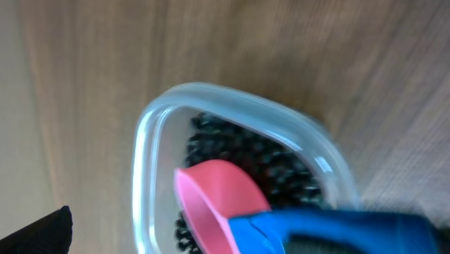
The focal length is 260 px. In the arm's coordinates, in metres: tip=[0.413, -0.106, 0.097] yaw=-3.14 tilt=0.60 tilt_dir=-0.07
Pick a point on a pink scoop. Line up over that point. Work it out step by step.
Pink scoop: pixel (219, 196)
Where the gripper would land: (264, 152)
Error right in the picture ≈ -0.010 m
Error up in the picture ≈ -0.016 m
Picture right, in the arm's axes = (cos(yaw), sin(yaw)) = (cos(-3.14), sin(-3.14)) = (-1.000, -0.002)
Picture up, in the arm's axes = (-sin(yaw), cos(yaw)) = (0.002, -1.000)
Move = error right × picture right + error up × picture up = -0.010 × (-1.000, -0.002) + (-0.016) × (0.002, -1.000) = (0.010, 0.016) m
Goal = tip + move = (0.413, -0.106) + (0.010, 0.016) = (0.423, -0.090) m
Distance to move = √(0.010² + 0.016²) = 0.019 m
Lined up before the move (within 0.02 m)? 0.019 < 0.02, so yes
